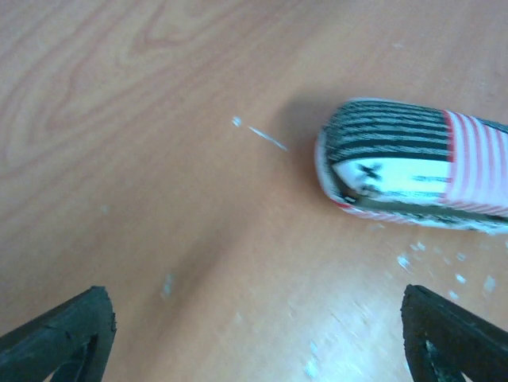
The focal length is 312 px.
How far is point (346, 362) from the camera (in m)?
0.153
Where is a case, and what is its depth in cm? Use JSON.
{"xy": [413, 163], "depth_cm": 14.0}
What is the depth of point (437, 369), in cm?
7.9
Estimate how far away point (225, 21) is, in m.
0.179
